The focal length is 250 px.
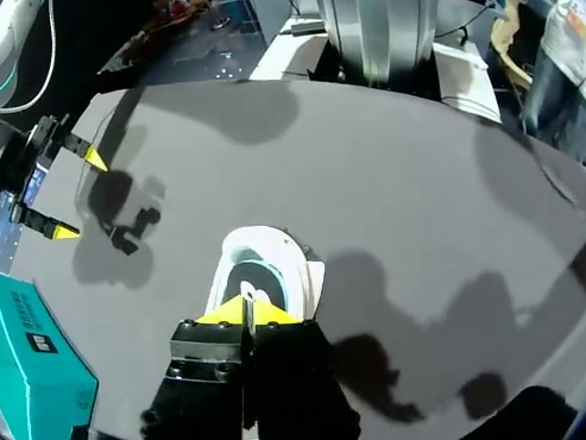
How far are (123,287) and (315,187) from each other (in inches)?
12.72

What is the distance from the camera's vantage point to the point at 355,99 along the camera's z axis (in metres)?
0.347

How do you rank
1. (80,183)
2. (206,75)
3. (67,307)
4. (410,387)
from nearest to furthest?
(410,387) < (67,307) < (80,183) < (206,75)

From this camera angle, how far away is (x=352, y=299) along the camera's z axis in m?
0.257

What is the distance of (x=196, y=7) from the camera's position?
234.6cm

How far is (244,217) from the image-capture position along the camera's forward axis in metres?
0.316

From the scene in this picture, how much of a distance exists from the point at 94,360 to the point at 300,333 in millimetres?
430

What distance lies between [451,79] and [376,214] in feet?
2.182

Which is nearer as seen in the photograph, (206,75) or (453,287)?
(453,287)

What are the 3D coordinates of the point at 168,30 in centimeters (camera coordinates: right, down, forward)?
(-160.3, -257.3, 237.0)

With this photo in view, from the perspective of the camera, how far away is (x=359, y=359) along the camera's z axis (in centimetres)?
23.2

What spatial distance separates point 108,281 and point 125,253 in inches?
2.36

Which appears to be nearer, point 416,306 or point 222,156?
point 416,306

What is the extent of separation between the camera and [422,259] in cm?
25.4

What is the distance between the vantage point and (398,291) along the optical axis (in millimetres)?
249

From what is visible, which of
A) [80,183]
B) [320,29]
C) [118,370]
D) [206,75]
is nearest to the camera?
[118,370]

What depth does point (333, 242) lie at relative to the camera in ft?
0.930

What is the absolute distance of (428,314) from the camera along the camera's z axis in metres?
0.232

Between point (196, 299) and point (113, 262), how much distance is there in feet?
0.597

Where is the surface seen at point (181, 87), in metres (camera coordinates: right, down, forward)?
(-0.238, -0.291, 0.457)

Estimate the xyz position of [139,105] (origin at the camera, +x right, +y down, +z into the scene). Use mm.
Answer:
(-364, -277, 479)

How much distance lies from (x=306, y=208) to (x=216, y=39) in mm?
2476

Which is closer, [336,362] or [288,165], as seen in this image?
[336,362]
